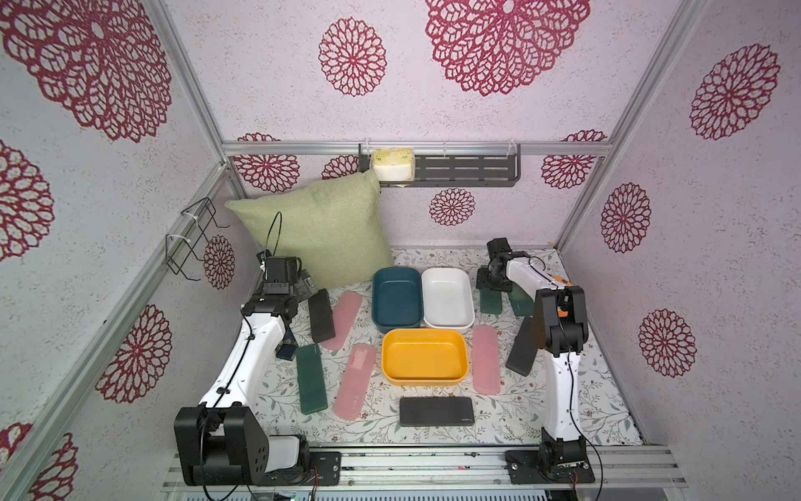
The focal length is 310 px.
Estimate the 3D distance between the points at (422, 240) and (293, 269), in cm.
70.2
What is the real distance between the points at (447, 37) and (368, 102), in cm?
25.3
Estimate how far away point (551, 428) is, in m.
0.675
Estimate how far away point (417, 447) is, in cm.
79.7
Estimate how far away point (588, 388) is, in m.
0.885
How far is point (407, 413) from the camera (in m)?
0.825
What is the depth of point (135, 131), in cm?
65.9
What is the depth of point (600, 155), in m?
0.969
